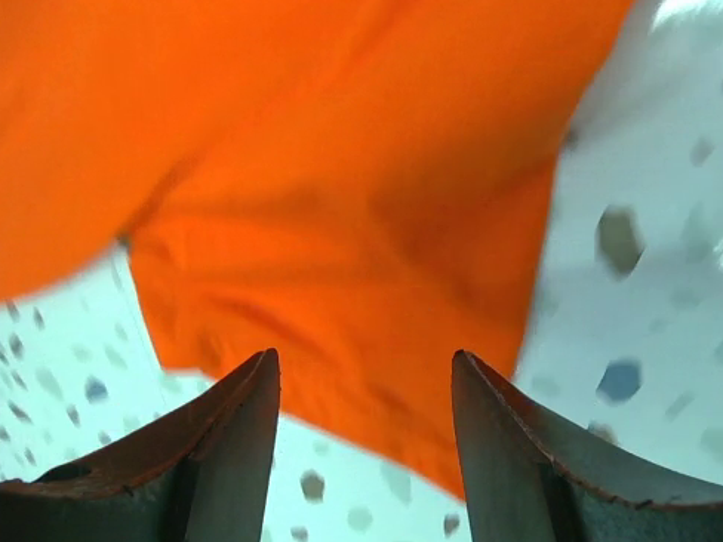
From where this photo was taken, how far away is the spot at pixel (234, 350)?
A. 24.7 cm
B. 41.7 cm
A
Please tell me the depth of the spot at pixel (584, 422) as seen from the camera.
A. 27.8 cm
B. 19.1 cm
B
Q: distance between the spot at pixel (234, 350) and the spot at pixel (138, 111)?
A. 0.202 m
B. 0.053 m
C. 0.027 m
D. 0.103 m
D
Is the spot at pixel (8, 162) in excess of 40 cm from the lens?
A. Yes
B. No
B
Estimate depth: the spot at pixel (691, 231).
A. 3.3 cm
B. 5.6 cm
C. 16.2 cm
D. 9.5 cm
C
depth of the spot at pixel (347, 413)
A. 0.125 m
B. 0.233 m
B
